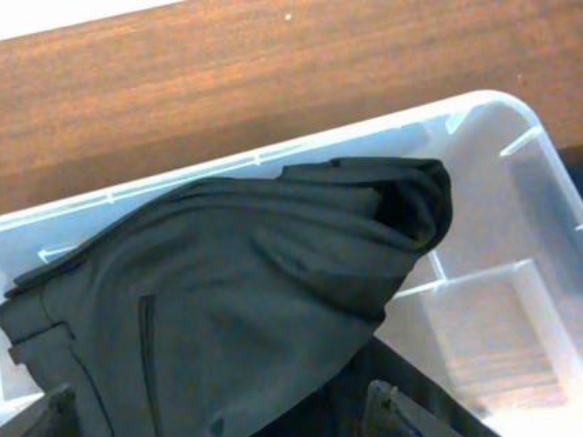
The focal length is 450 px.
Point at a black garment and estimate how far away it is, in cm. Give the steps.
Location: (204, 316)
Edge pixels: (0, 326), (378, 326)
Apparent size = 378 - 0 = 378 px
Actual size ~ 23.2 cm
Distance = focal length * actual size / apparent size = 450 * 23.2 / 378 = 27.6 cm
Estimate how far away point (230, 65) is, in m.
0.417
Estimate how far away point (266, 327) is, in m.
0.250
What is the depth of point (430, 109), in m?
0.247
